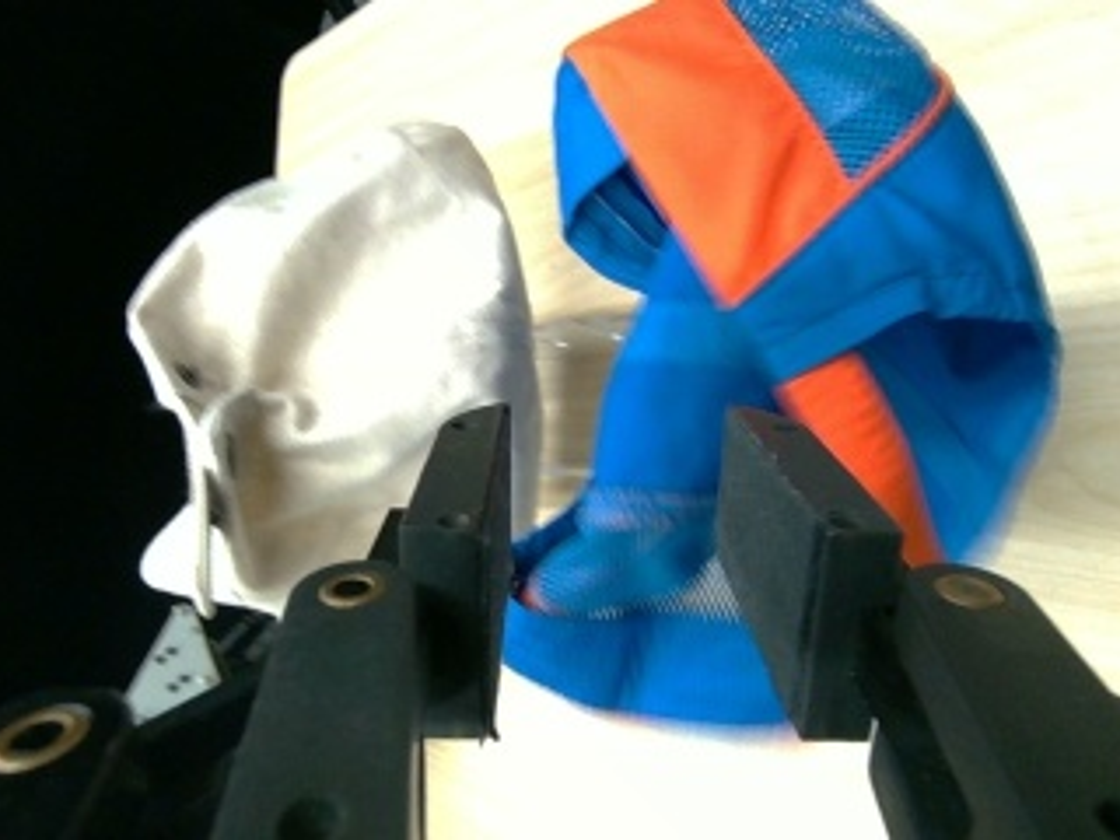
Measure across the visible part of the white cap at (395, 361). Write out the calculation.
Real size ≈ 10.7 cm
Edges: (155, 385), (531, 349)
Apparent size = sqrt((531 - 155)^2 + (385 - 349)^2) = 378 px
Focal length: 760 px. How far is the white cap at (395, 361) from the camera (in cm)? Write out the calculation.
Distance = focal length * real size / apparent size = 760 * 10.7 / 378 = 21.5 cm
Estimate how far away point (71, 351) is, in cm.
107.6
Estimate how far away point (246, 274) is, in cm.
21.5
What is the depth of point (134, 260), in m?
1.139
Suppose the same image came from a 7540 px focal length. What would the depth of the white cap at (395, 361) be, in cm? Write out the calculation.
Distance = focal length * real size / apparent size = 7540 * 10.7 / 378 = 213.4 cm
